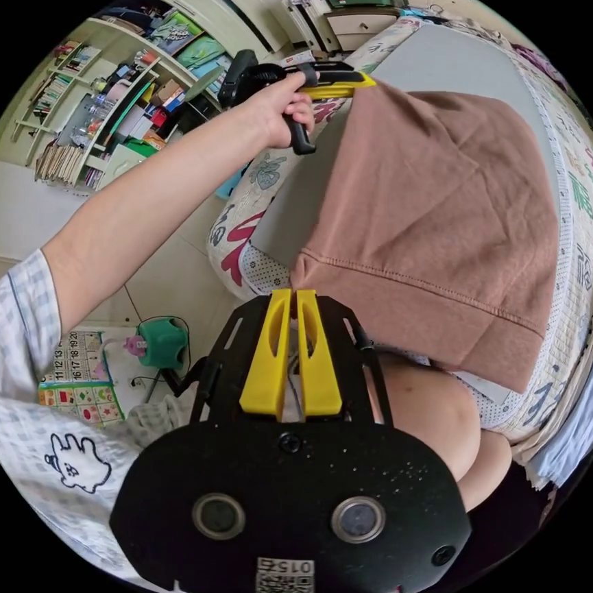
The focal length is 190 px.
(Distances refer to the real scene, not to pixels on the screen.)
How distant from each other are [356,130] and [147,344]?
131.6 centimetres

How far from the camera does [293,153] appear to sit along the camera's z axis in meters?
0.240

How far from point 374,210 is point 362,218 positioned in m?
0.017

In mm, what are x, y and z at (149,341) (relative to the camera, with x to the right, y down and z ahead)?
(-862, 267, 922)

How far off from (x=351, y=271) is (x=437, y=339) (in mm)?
113

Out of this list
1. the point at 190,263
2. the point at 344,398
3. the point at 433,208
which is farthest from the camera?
the point at 190,263

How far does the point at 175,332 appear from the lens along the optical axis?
1124mm

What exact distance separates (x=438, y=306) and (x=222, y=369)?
0.188 metres

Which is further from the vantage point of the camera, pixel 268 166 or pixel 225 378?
pixel 268 166

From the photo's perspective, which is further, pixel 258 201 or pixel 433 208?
pixel 258 201

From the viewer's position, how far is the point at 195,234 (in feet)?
3.917

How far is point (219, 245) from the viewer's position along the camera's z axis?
295 mm

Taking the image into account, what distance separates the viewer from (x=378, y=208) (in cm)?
18.8

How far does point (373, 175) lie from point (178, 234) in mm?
1532

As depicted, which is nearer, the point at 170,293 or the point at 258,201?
the point at 258,201

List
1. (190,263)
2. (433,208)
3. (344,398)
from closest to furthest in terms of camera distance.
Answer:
(344,398)
(433,208)
(190,263)

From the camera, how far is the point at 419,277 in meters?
0.165

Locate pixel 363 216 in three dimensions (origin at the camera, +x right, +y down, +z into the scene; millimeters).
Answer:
(74, -88, 194)

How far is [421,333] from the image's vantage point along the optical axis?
0.544 feet

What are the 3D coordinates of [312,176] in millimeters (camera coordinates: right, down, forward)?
(21, -154, 220)

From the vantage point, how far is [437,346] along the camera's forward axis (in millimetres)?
159

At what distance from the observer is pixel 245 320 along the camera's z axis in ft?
0.303

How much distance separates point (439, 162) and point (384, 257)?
139 mm
